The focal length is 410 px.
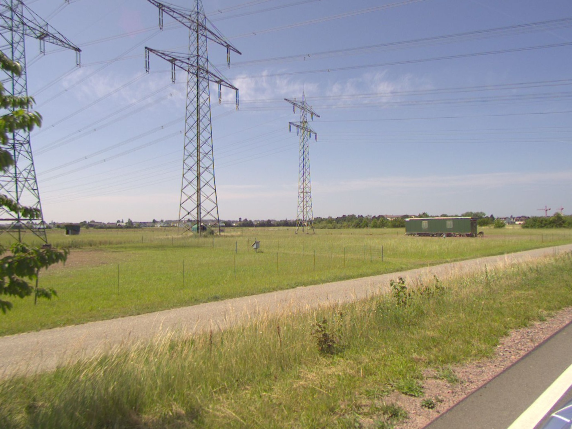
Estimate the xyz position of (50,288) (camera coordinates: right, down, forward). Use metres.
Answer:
(-8.83, 2.69, 14.32)

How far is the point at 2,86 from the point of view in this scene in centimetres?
291

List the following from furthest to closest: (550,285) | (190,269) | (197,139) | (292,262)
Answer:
1. (197,139)
2. (292,262)
3. (190,269)
4. (550,285)

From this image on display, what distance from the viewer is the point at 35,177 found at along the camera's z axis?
40086 mm

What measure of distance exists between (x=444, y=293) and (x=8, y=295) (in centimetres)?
1379

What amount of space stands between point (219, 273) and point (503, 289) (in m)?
11.7

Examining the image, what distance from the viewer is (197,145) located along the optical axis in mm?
62763

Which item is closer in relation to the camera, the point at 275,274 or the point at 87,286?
the point at 87,286

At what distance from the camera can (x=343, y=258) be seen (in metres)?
26.9

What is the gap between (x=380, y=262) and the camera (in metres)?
24.5

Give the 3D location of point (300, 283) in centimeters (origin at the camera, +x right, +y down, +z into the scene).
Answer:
(55, 264, 1627)

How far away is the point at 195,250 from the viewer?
35880 mm

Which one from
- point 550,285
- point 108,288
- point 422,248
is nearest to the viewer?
point 550,285

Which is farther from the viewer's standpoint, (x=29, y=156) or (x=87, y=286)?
(x=29, y=156)

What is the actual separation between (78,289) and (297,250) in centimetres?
2388

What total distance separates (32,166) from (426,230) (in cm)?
6676

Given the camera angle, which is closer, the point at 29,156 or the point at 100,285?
the point at 100,285

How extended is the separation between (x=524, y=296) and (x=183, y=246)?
35616 mm

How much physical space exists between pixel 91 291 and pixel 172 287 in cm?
286

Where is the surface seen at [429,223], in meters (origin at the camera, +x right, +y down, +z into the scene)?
(26.51, 1.67, 79.64)

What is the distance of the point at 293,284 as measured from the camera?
52.2 feet

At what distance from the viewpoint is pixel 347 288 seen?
15413 mm

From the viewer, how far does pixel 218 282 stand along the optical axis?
16022 mm
